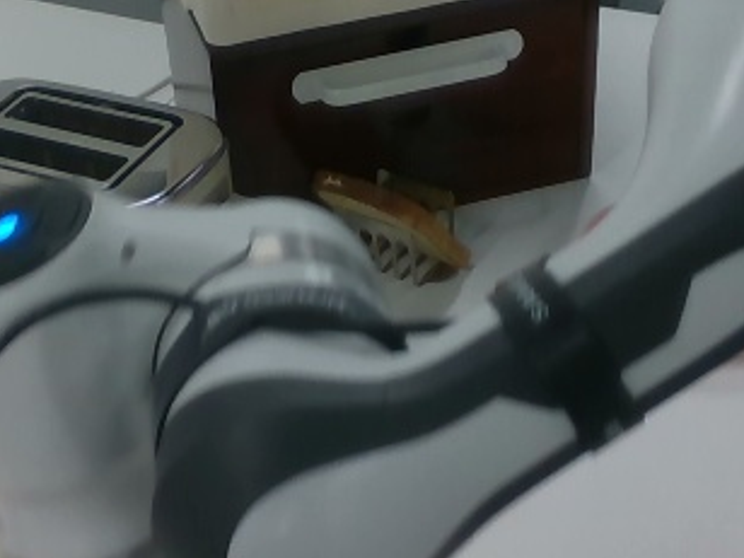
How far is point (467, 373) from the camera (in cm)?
46.5
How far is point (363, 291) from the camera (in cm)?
54.4
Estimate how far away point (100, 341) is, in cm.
53.3
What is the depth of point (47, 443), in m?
0.539
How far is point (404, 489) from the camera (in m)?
0.467
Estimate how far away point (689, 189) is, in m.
0.474
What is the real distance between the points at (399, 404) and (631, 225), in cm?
9.5
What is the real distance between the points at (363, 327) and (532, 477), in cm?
7.8
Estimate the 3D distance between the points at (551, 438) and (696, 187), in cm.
9.4
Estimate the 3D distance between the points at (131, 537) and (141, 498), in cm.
1.5
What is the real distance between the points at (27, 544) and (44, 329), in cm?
10.4
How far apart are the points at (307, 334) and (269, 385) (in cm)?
3.0
